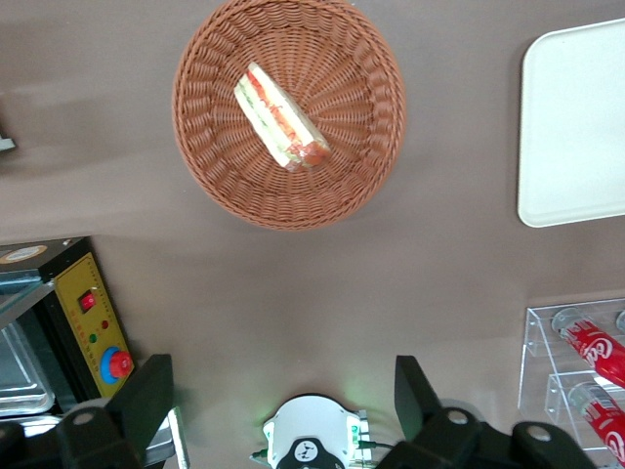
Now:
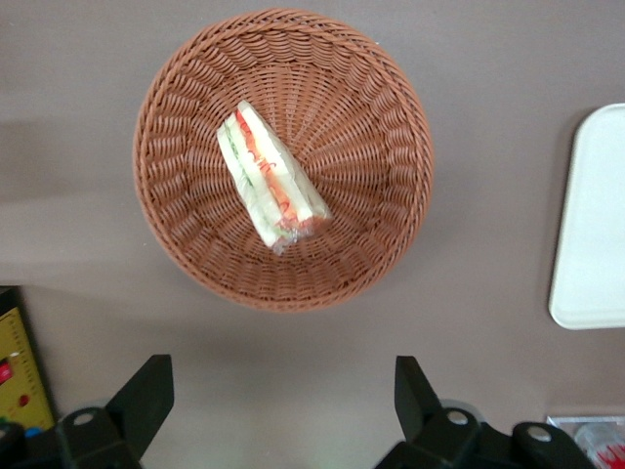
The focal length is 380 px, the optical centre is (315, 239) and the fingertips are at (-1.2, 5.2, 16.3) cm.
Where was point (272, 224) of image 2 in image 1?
[284, 149]
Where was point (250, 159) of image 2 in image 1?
[262, 106]
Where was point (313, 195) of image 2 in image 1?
[314, 130]
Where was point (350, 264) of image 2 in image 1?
[349, 187]
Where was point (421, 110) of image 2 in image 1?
[390, 53]
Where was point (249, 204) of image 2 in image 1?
[265, 139]
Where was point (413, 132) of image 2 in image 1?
[386, 72]
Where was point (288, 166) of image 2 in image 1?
[292, 107]
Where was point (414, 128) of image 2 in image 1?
[387, 69]
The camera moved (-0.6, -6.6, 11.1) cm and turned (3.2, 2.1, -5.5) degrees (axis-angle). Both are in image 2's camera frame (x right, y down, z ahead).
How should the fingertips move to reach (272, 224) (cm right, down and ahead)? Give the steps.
Same point in image 1: (284, 149)
Lens distortion: small
Without the rotation = (284, 149) rotated by (-3.2, -2.1, 5.5) degrees = (278, 168)
Shift in y = 168 − 224 = -56 px
Pixels from centre = 168 − 239 = -71 px
Depth = (focal length × move down − pixels from centre × move ahead) / shift = (380 × (-6.6) − (-71) × 11.1) / (-56) = (-2508 − (-788.1)) / (-56) = -1719.9 / (-56) = 30.7 cm
Right of the camera = (x − centre x) × depth / focal length = (272 − 315) × 30.7 / 380 = -3.5 cm
Down from the camera = (y − centre y) × depth / focal length = (224 − 239) × 30.7 / 380 = -1.2 cm
From the fingertips = (right, down, depth) − fingertips = (-3.5, -1.2, 30.7) − (-1.2, 5.2, 16.3) = (-2.3, -6.4, 14.4) cm
Would the fingertips close on that exact spot? no
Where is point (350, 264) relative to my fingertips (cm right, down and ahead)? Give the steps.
Same point in image 1: (349, 187)
Lens distortion: small
Without the rotation = (349, 187) rotated by (-3.2, -2.1, 5.5) degrees = (339, 211)
Shift in y = 211 − 264 = -53 px
Pixels from centre = 211 − 239 = -28 px
Depth = (focal length × move down − pixels from centre × move ahead) / shift = (380 × (-6.6) − (-28) × 11.1) / (-53) = (-2508 − (-310.8)) / (-53) = -2197.2 / (-53) = 41.5 cm
Right of the camera = (x − centre x) × depth / focal length = (350 − 315) × 41.5 / 380 = 3.8 cm
Down from the camera = (y − centre y) × depth / focal length = (264 − 239) × 41.5 / 380 = 2.7 cm
From the fingertips = (right, down, depth) − fingertips = (3.8, 2.7, 41.5) − (-1.2, 5.2, 16.3) = (5.0, -2.5, 25.2) cm
Would the fingertips close on that exact spot? no
